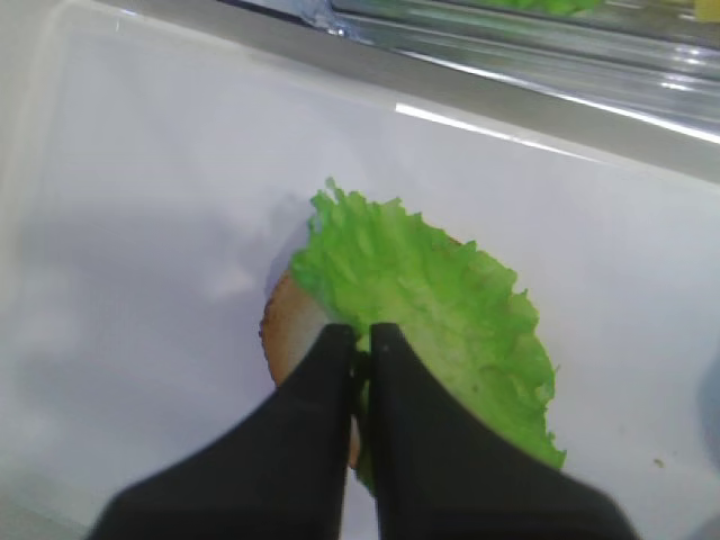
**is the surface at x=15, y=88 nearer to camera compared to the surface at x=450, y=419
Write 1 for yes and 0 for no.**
0

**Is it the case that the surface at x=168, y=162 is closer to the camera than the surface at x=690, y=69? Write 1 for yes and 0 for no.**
0

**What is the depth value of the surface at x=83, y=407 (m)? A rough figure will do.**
0.25 meters

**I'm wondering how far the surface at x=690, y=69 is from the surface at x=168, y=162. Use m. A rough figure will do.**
0.20 meters

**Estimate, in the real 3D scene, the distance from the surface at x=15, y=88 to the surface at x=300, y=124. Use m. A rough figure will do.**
0.13 meters

